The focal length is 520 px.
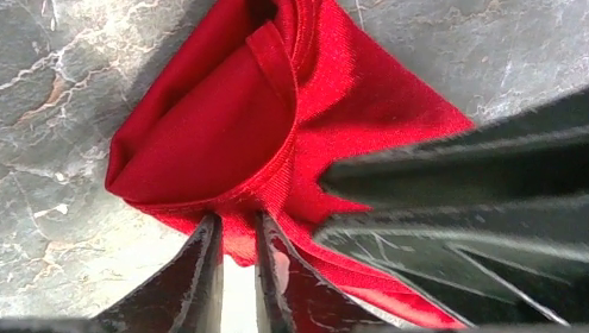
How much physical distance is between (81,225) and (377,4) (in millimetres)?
119

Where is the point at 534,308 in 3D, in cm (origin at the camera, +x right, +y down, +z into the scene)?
(7.2, 4.3, 16.3)

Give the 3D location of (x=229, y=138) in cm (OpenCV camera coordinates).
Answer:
(-1.8, -0.8, 14.2)

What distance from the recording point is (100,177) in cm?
14.4

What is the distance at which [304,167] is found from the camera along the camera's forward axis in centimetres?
17.8

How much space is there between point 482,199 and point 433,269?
26mm

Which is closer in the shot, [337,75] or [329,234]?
[329,234]

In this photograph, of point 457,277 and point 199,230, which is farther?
point 457,277

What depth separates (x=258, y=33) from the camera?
0.464 ft

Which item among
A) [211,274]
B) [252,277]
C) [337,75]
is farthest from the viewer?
[252,277]

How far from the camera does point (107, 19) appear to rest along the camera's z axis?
0.125 meters

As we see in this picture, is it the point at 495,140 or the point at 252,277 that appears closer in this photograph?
the point at 495,140

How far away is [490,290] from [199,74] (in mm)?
108

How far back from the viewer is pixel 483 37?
0.216m

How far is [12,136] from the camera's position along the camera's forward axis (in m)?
0.124

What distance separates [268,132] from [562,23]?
172 mm

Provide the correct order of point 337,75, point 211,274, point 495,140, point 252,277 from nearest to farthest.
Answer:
point 211,274 < point 495,140 < point 337,75 < point 252,277

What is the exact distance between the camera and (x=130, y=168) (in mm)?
137

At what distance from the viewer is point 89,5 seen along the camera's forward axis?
12.1 cm

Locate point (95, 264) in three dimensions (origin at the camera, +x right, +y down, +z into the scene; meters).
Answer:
(-0.062, 0.031, 0.156)

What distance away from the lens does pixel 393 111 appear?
18.6 cm

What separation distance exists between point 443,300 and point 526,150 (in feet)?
0.168

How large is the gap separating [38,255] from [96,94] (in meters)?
0.051
